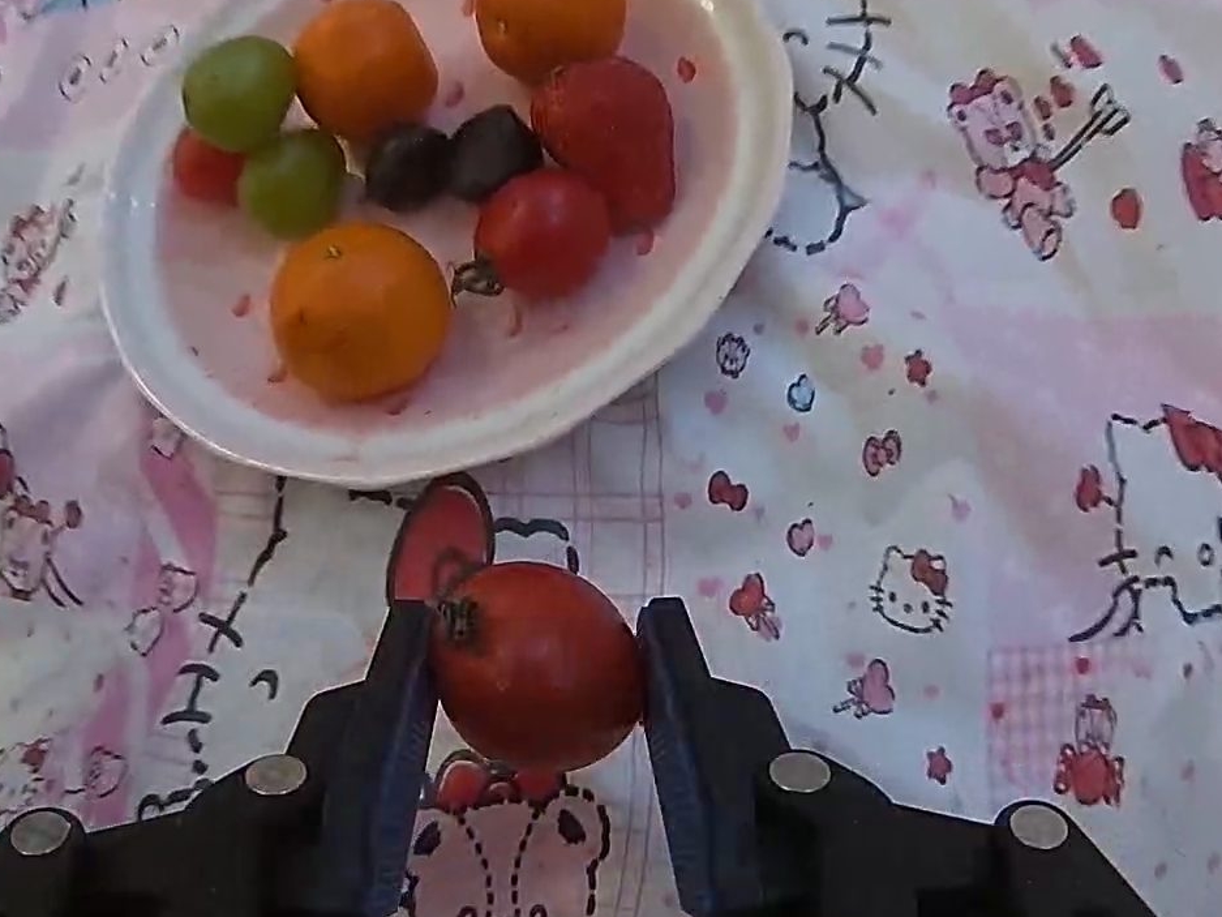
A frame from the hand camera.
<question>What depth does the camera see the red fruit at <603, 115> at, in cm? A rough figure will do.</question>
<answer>19 cm.</answer>
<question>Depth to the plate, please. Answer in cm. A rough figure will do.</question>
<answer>19 cm.</answer>
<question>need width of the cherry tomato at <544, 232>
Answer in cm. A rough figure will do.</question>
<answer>3 cm.</answer>
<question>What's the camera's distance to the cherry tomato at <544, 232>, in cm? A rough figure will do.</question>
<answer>18 cm.</answer>
